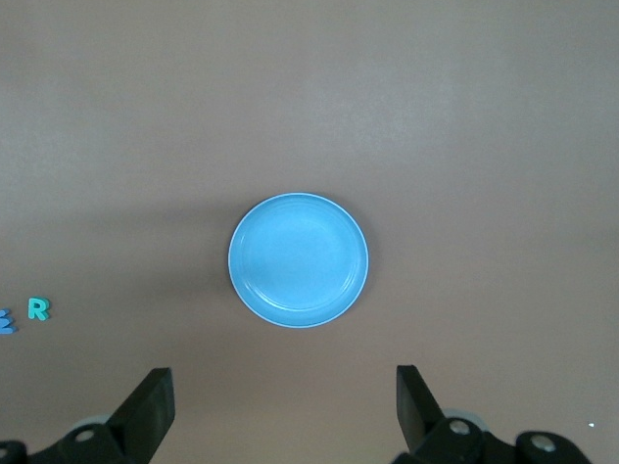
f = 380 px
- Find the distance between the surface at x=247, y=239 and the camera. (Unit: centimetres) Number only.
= 54.3
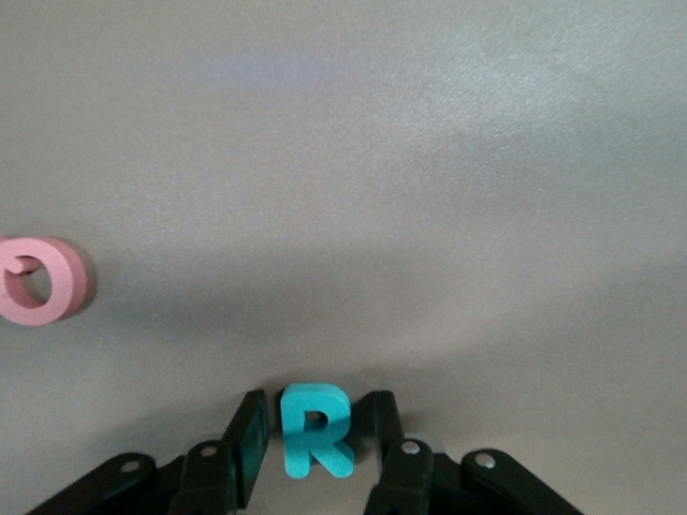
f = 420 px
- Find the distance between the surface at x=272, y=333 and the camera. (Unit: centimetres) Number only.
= 15.3
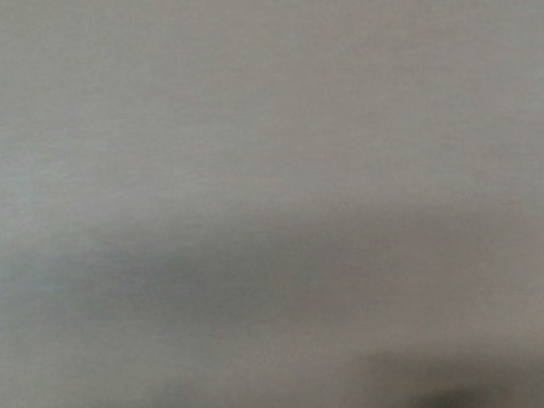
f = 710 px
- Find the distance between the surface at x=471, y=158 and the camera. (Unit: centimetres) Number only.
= 19.3
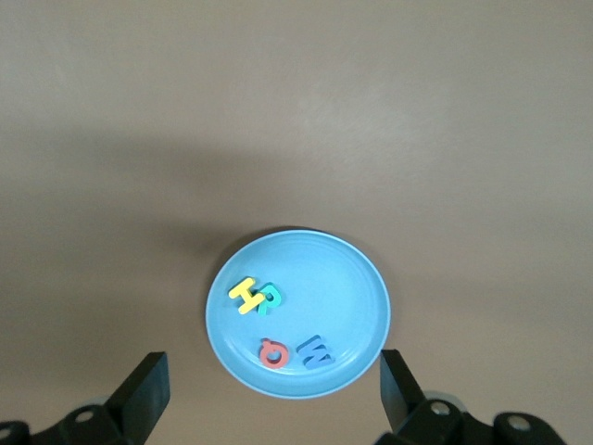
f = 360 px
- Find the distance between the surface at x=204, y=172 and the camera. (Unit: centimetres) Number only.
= 36.9
